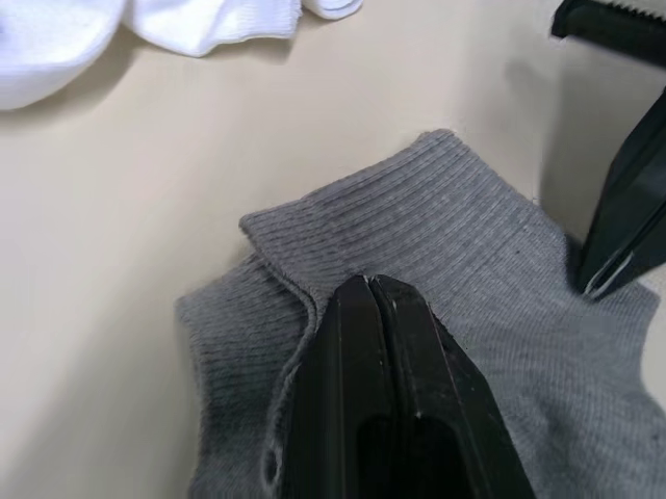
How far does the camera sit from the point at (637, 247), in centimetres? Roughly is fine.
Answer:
The camera is 10 centimetres from the point at (637, 247).
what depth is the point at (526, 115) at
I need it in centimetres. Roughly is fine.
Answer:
That's 16 centimetres.
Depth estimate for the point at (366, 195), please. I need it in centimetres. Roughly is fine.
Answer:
The camera is 11 centimetres from the point at (366, 195).
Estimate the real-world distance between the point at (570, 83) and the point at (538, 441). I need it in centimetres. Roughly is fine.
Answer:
About 15 centimetres, straight-line.
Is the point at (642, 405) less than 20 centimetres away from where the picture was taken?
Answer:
Yes.
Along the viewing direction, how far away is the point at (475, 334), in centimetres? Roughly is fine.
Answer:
The camera is 10 centimetres from the point at (475, 334).
